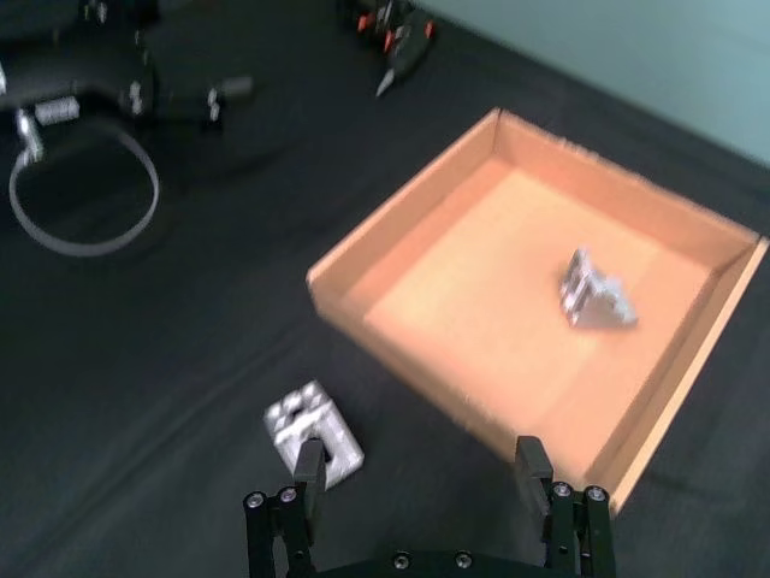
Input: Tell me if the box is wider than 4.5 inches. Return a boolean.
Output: true
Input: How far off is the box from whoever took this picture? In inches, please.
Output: 10.3
